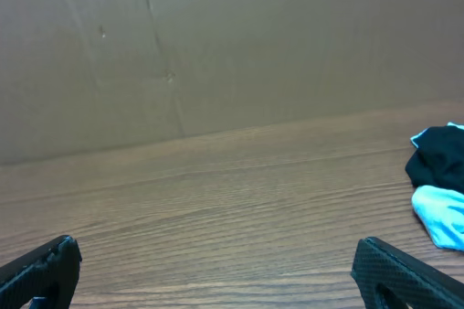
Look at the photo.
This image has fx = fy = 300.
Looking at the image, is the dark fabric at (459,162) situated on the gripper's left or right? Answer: Right
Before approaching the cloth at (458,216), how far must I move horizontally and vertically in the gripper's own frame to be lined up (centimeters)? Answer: 24 cm to the right and 12 cm down
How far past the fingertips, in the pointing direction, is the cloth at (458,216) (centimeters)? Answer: 17 cm
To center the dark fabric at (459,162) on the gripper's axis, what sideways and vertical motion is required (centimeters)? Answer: 28 cm to the right and 9 cm down
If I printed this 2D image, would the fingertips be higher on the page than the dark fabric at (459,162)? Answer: No
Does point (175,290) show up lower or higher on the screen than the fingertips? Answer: Lower
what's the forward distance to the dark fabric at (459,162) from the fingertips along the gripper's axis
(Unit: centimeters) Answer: 23 cm
